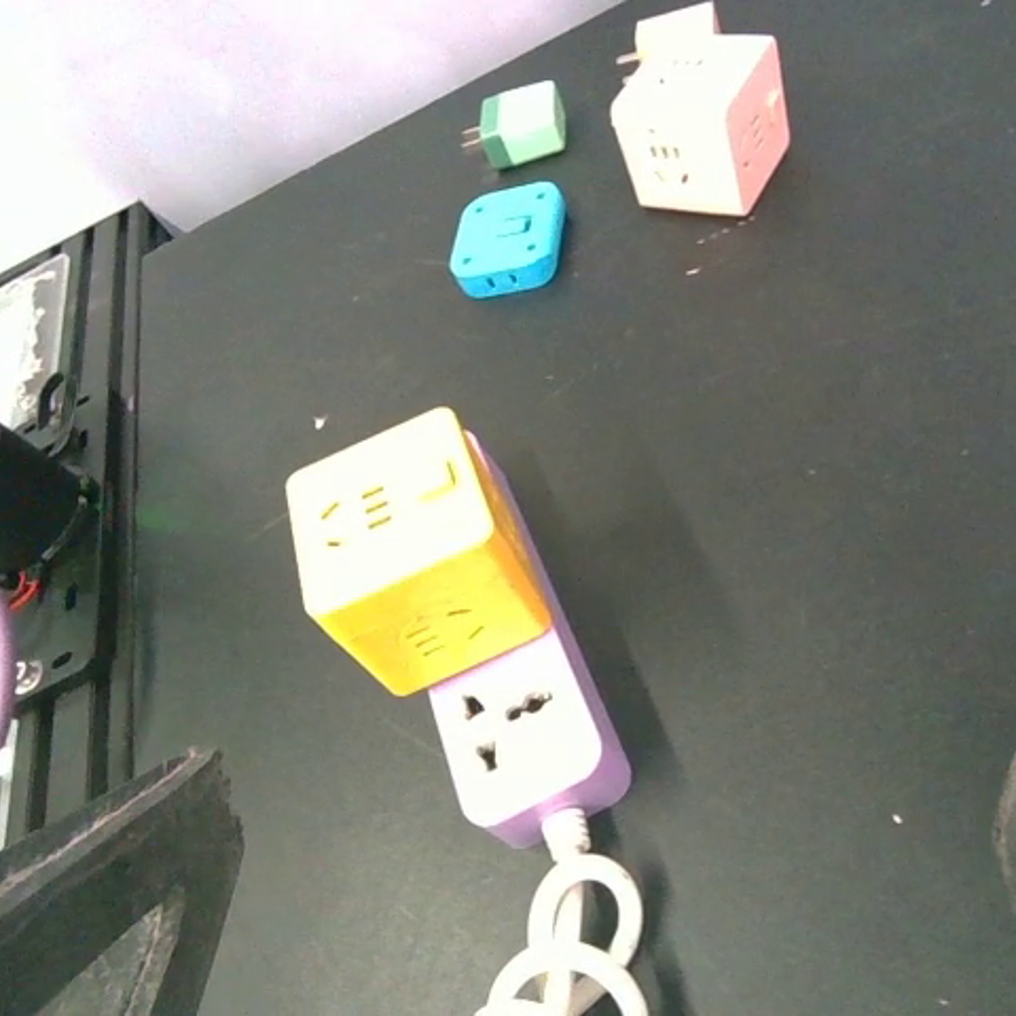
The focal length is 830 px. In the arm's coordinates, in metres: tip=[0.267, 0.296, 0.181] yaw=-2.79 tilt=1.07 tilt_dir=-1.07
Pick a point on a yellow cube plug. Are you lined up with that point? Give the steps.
Yellow cube plug: pixel (407, 540)
Going straight down, the gripper lands at: (782, 961)
Gap right in the picture ≈ -0.085 m
Gap up in the picture ≈ 0.100 m
Picture right, in the arm's axes = (cos(yaw), sin(yaw)) = (cos(-2.79), sin(-2.79)) = (-0.939, -0.344)
Picture up, in the arm's axes = (-sin(yaw), cos(yaw)) = (0.344, -0.939)
Move = gap right × picture right + gap up × picture up = -0.085 × (-0.939, -0.344) + 0.100 × (0.344, -0.939) = (0.114, -0.065) m
New position = tip + move = (0.267, 0.296) + (0.114, -0.065) = (0.381, 0.231) m
Length of the move = √(0.114² + (-0.065)²) = 0.131 m
Lined up (within 0.02 m)? 0.131 ≥ 0.02, so no
